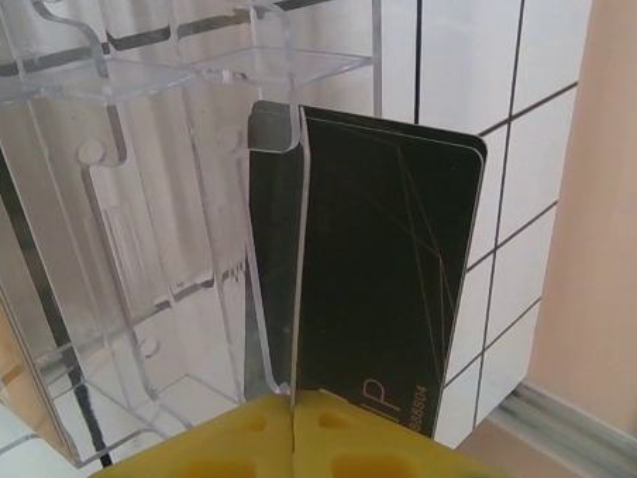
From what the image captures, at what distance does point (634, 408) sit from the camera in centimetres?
53.8

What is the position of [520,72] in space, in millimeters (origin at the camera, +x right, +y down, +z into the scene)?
(127, -105, 354)

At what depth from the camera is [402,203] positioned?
11.7cm

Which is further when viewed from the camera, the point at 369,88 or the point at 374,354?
the point at 369,88

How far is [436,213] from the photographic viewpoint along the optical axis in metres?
0.116

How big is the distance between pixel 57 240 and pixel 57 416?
0.068 meters

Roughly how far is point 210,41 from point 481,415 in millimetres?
441

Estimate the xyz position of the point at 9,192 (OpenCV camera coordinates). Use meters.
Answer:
(-0.091, -0.014, 0.157)

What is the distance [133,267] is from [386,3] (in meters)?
0.159

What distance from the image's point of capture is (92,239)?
0.182m

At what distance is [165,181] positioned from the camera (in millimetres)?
192

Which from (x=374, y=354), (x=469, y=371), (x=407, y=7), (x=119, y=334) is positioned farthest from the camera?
(x=469, y=371)

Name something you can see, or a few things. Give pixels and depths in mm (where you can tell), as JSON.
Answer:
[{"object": "black credit card", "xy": [386, 271], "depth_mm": 127}, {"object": "clear tray", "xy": [112, 200]}]

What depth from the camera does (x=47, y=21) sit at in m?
0.149

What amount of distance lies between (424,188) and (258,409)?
0.056 metres

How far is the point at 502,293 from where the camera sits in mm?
457

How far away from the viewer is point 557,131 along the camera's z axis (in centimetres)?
42.5

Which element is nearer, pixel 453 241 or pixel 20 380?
pixel 453 241
